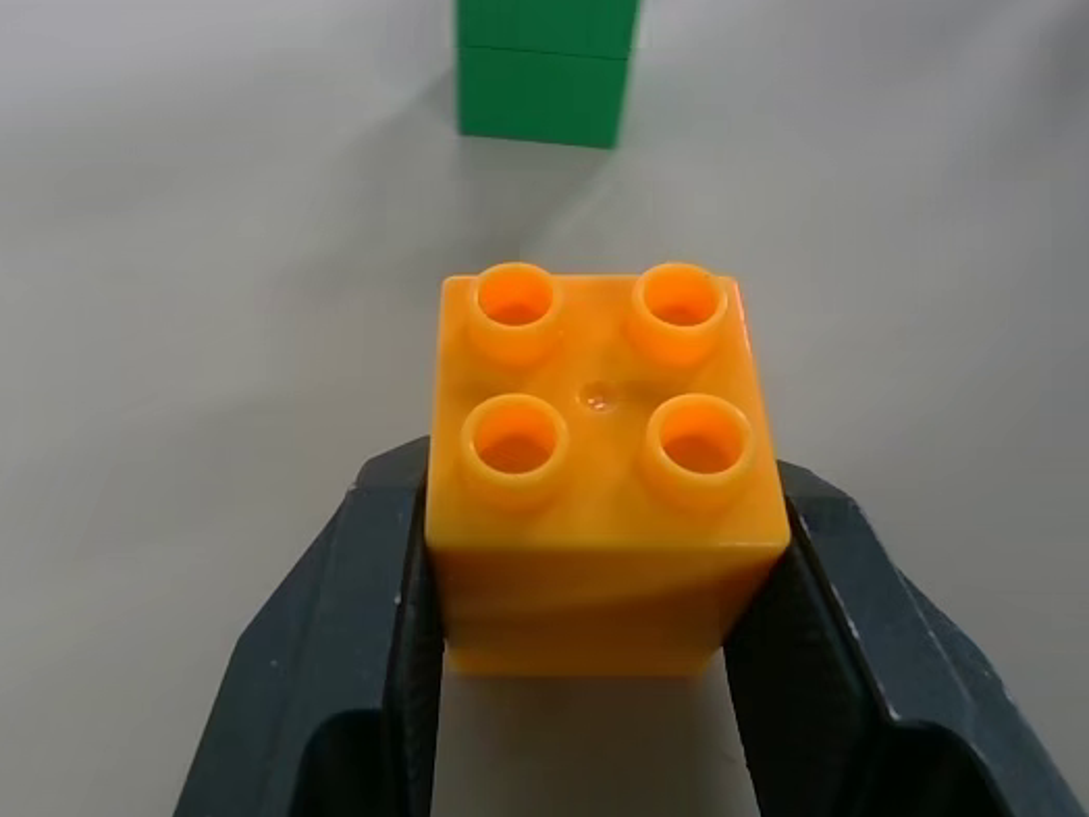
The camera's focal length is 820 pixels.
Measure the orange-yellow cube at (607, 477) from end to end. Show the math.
Actual size ~ 4.3 cm
Endpoints: (607, 277), (607, 674)
Apparent size = 674 - 277 = 397 px
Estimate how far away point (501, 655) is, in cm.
8.9
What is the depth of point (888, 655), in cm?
6.2
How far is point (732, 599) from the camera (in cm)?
8.0
